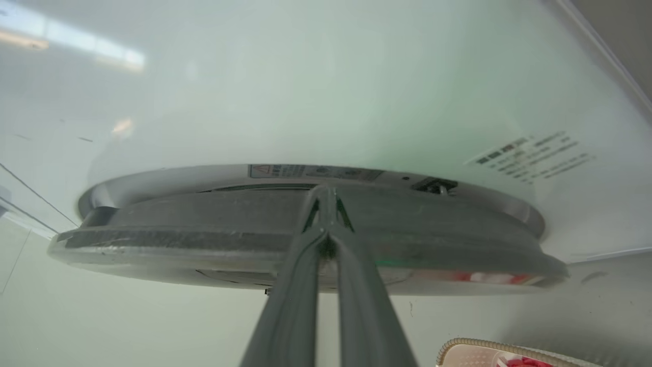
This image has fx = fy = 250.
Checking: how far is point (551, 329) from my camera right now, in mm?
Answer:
Point (551, 329) sits about 423 mm away.
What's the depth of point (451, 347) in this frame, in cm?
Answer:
Close to 46.6 cm.
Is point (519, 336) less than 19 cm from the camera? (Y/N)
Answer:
N
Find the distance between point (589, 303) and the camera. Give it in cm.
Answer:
It's 40.6 cm away.
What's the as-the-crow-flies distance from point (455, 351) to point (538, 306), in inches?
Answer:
It comes to 7.0 in.
